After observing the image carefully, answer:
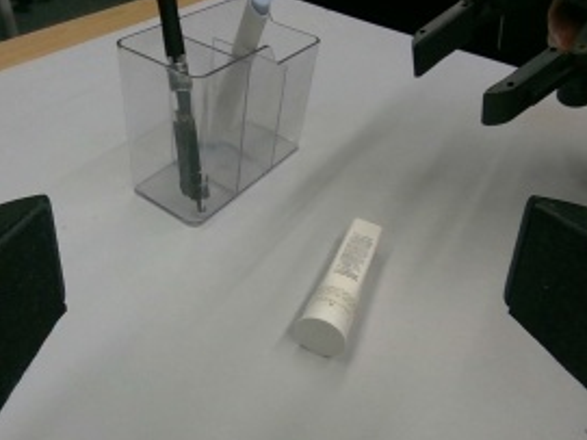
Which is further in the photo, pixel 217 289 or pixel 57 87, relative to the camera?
pixel 57 87

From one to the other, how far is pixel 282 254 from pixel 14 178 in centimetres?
19.2

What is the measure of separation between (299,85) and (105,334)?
0.660 feet

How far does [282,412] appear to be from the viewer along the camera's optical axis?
214 millimetres

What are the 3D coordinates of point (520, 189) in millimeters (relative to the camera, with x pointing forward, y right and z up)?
(372, 170, 23)

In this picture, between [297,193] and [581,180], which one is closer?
[297,193]

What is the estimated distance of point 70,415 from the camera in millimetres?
197

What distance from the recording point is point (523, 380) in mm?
247

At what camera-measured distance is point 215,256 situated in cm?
28.0

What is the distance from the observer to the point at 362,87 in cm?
46.8

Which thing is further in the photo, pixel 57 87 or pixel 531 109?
pixel 531 109

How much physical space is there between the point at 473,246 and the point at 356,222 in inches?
3.36

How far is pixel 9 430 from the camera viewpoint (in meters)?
0.189

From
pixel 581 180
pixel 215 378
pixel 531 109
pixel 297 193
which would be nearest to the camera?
pixel 215 378

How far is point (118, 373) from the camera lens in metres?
0.216

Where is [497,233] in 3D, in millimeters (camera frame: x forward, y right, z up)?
(331, 136, -9)

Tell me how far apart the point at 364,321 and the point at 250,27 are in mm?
167

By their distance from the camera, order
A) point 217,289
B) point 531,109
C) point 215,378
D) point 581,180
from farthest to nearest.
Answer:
point 531,109, point 581,180, point 217,289, point 215,378

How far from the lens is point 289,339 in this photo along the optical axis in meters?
0.245

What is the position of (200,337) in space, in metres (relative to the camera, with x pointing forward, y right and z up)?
(0.237, -0.048, -0.060)

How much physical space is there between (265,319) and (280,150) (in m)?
0.140

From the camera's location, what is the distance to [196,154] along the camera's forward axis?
26.0cm

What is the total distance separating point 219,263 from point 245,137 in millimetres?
80
